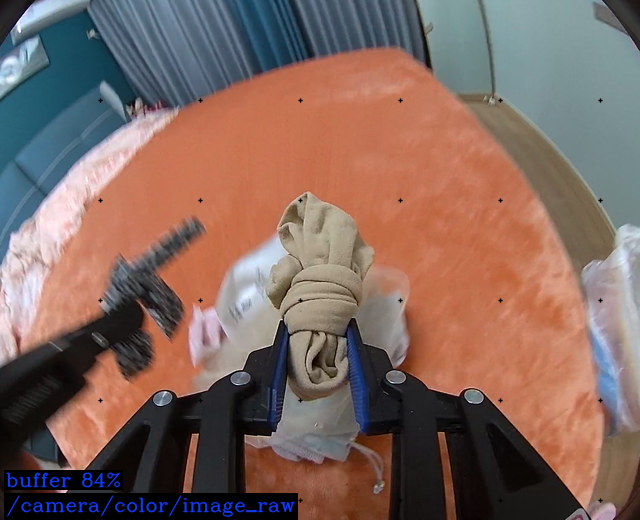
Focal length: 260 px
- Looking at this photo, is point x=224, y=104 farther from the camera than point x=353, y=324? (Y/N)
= Y.
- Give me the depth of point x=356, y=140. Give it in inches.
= 16
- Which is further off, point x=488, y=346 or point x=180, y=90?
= point x=180, y=90
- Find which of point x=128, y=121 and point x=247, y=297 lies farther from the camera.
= point x=128, y=121
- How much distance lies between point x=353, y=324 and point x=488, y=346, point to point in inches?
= 6
